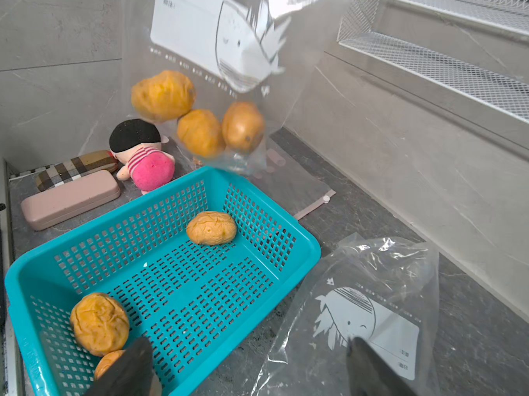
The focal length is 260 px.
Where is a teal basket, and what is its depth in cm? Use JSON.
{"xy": [184, 288], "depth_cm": 43.6}
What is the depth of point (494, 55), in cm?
41.4
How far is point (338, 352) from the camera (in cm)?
37.3
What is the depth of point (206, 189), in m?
0.51
